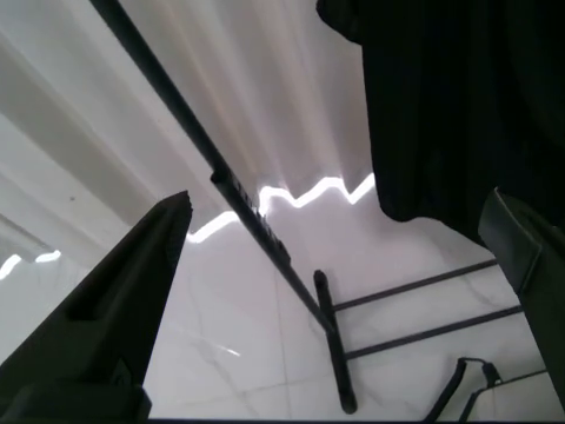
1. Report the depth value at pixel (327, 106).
40.8 in.
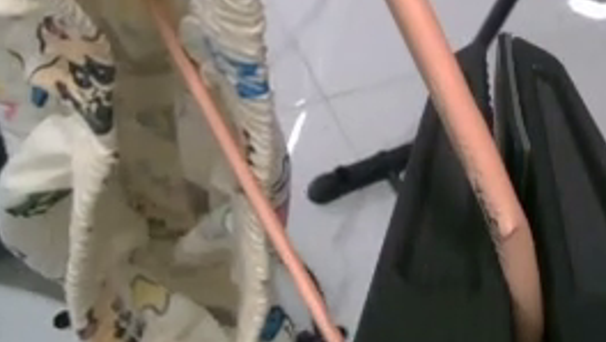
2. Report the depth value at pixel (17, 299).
13.2 in.
